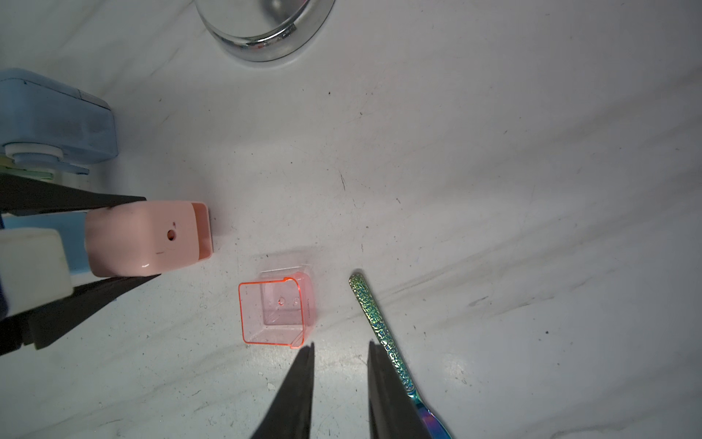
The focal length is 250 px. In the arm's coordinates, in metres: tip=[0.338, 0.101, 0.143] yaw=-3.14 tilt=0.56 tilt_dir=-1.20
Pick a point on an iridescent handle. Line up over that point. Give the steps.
Iridescent handle: at (357, 281)
Going straight down, the gripper lands at: (374, 288)
Error right in the image ≈ -0.015 m
Error up in the image ≈ 0.006 m
Image right, in the arm's axes = (cos(yaw), sin(yaw)) = (cos(-3.14), sin(-3.14)) = (-1.000, -0.002)
Image up, in the arm's axes = (-sin(yaw), cos(yaw)) = (0.002, -1.000)
Move = error right × image right + error up × image up = -0.015 × (-1.000, -0.002) + 0.006 × (0.002, -1.000) = (0.015, -0.006) m
Goal = tip + move = (0.338, 0.101) + (0.015, -0.006) = (0.353, 0.095) m
Length of the move = √(0.015² + (-0.006)²) = 0.016 m
Already lined up (within 0.02 m)? 0.016 < 0.02, so yes
